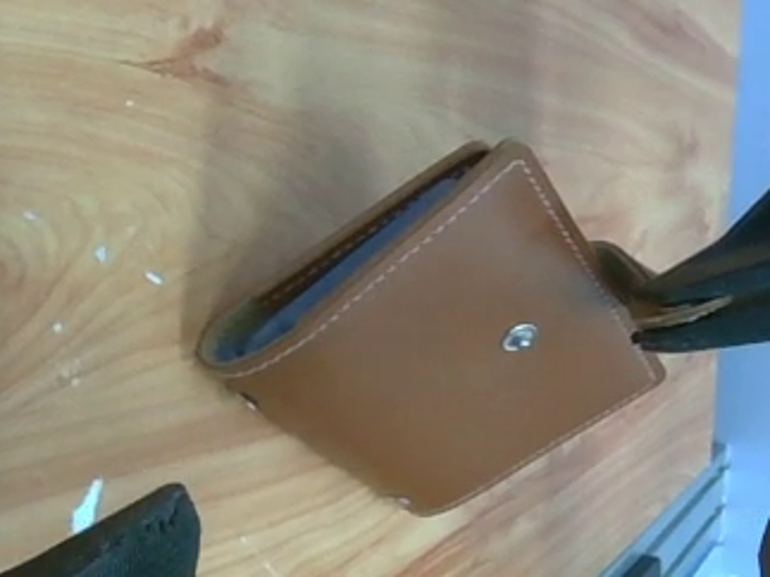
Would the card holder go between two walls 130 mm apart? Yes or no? yes
